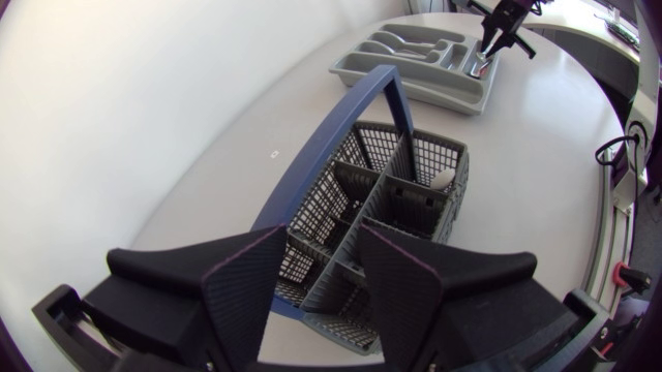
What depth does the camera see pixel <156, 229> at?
It's about 20.8 in away.

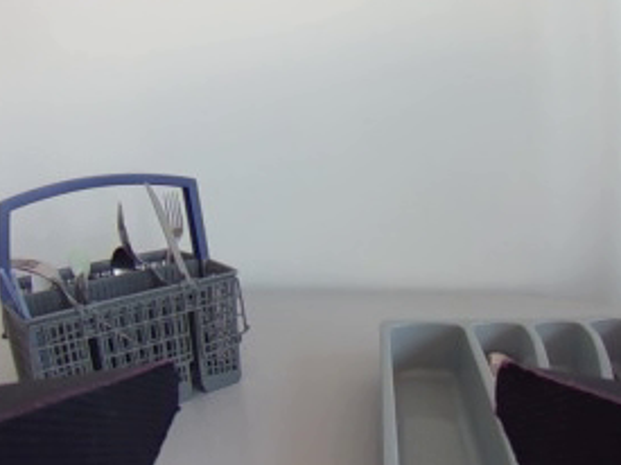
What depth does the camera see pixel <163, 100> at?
It's about 31.5 in away.

